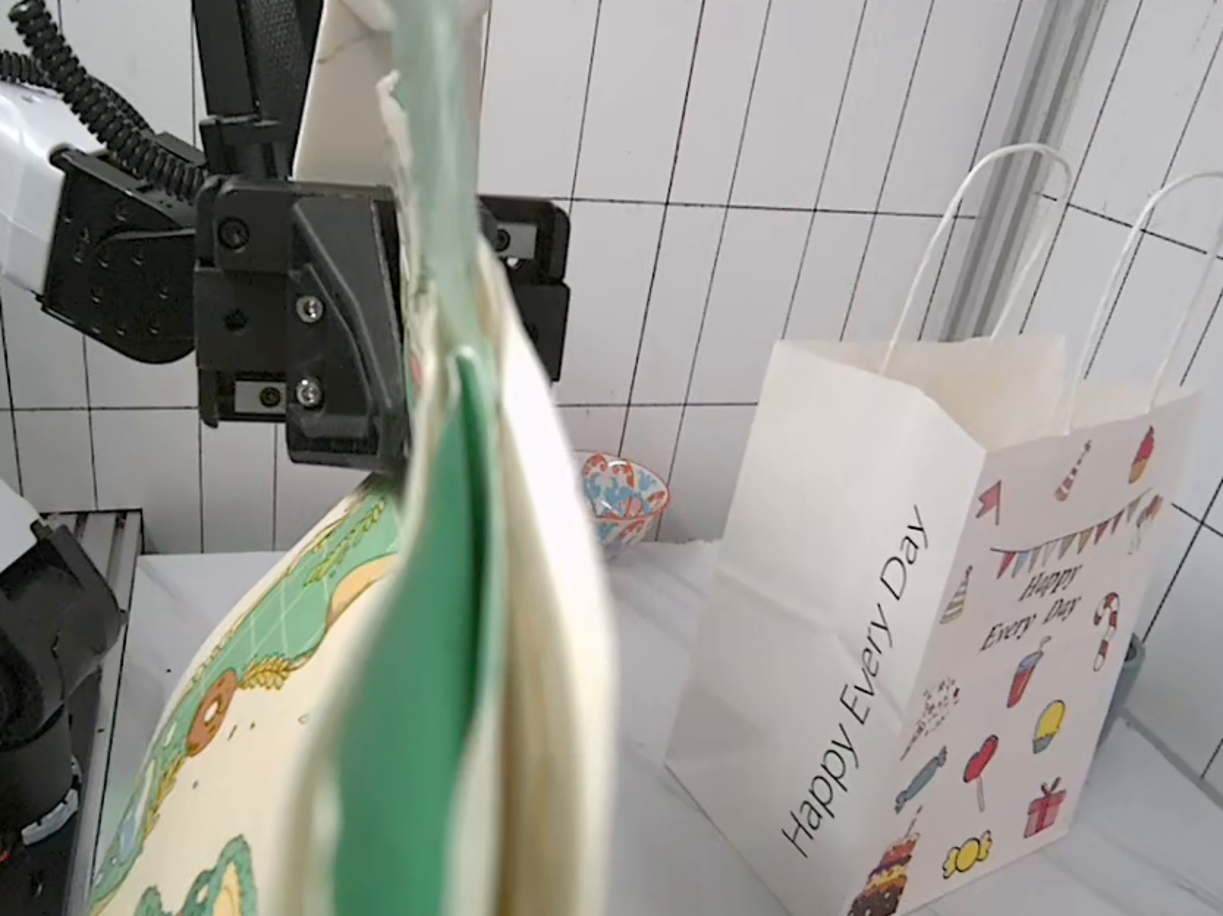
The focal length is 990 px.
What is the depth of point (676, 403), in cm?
86.2
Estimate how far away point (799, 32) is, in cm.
74.0
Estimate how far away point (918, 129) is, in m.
0.800
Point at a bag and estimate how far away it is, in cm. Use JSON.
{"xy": [920, 622], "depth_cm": 44.3}
